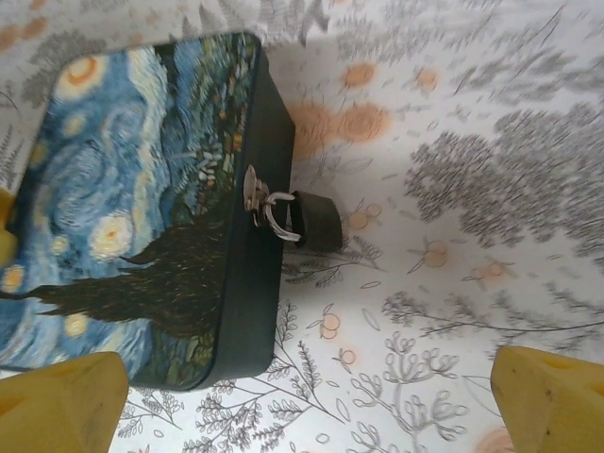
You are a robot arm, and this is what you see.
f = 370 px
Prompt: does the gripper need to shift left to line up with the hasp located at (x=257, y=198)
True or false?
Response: true

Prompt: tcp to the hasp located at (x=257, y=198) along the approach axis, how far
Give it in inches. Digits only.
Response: 3.7

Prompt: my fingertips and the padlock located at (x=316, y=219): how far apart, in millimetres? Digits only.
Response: 110

